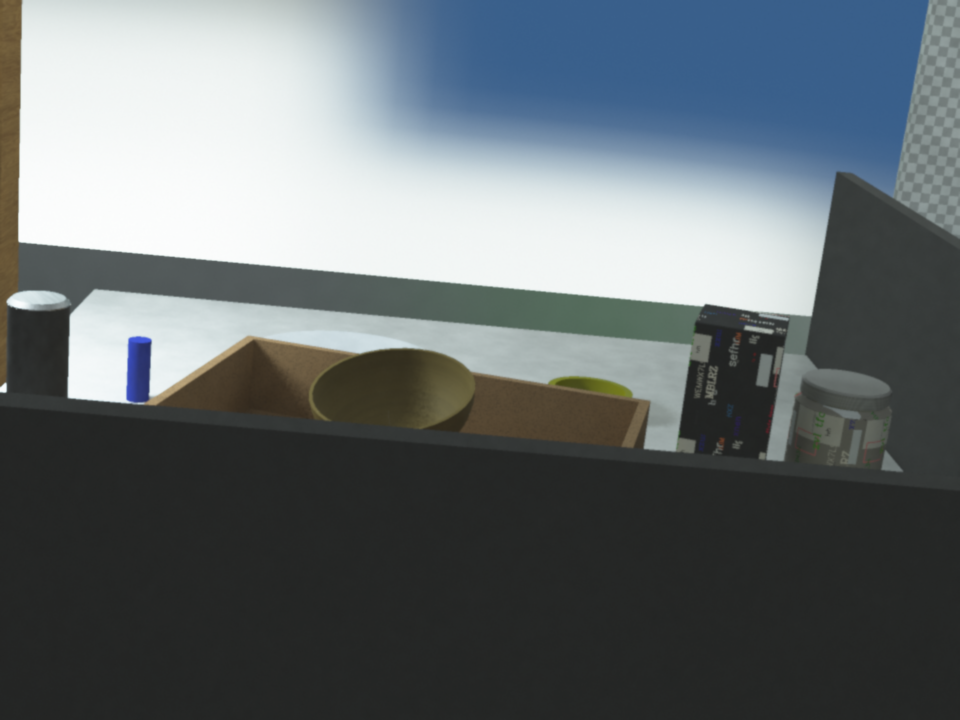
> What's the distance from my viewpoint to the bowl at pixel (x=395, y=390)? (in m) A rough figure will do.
1.4 metres
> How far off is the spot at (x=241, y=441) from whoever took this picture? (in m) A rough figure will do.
0.7 metres
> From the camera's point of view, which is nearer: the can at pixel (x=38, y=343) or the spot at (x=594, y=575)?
The spot at (x=594, y=575)
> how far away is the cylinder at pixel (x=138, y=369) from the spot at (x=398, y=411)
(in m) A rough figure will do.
0.3 metres
